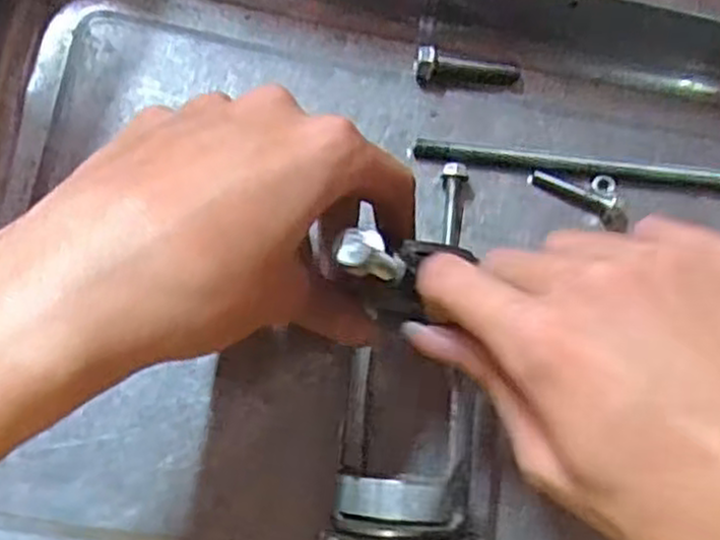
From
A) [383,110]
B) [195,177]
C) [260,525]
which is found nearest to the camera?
[195,177]

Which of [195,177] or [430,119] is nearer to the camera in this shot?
[195,177]

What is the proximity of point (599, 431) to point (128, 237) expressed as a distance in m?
0.127

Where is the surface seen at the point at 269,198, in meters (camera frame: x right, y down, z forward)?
(-0.024, -0.019, 0.210)

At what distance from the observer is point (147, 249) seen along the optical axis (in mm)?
191

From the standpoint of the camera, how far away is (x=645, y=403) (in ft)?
0.638

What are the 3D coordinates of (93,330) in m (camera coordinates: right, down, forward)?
(-0.060, 0.014, 0.182)

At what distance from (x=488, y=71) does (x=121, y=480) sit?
8.78 inches

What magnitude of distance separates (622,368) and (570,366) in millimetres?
13

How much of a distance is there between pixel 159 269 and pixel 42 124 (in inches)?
6.47

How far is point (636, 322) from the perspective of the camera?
200mm

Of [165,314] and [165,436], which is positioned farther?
[165,436]

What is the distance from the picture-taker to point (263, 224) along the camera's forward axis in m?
0.208

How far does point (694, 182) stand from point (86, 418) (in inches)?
10.58

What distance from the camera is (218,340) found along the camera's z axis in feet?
0.682

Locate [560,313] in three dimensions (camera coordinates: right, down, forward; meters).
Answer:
(0.053, 0.012, 0.207)

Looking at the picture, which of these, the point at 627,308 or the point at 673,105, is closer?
the point at 627,308

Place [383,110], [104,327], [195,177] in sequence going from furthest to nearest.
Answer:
[383,110] → [195,177] → [104,327]

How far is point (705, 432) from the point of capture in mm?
188

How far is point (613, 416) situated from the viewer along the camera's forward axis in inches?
7.74

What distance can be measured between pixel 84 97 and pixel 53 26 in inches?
1.34

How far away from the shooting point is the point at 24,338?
177 millimetres

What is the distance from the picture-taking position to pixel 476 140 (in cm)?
33.6
